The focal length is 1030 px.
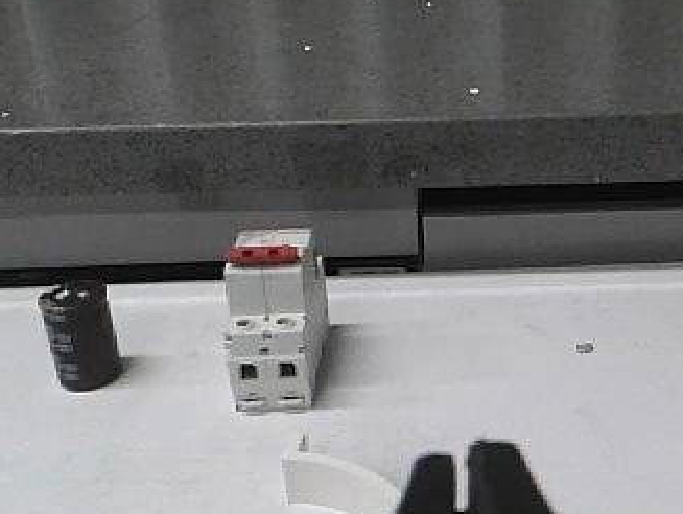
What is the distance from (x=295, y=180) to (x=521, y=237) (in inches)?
5.20

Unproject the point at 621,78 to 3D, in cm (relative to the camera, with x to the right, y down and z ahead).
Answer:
(16.3, -10.5, 58.8)

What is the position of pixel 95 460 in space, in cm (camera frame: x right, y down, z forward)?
(-10.5, 8.8, 46.2)

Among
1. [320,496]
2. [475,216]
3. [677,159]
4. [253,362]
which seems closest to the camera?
[320,496]

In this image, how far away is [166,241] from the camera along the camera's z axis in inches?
23.78

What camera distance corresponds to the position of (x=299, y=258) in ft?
1.535

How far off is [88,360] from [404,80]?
245 mm

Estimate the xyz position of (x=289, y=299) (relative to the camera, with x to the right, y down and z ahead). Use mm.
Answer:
(-23, 19, 470)

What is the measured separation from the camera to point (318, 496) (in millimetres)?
416

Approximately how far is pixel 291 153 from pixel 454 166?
3.46 inches

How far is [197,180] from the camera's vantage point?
0.572 metres

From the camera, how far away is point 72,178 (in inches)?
22.78

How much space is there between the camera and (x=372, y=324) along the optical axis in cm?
54.6

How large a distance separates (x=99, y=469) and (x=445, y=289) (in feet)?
0.698

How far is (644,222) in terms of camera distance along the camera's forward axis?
0.570 m

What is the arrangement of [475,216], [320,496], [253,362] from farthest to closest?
[475,216]
[253,362]
[320,496]

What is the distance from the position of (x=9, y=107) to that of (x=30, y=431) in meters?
0.217

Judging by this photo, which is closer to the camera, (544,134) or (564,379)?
(564,379)

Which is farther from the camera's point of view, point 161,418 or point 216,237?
point 216,237

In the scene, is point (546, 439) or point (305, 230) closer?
point (546, 439)

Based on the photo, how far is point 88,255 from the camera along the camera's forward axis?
614mm

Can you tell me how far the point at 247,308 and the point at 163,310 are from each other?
0.404 feet

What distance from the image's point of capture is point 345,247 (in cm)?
59.9
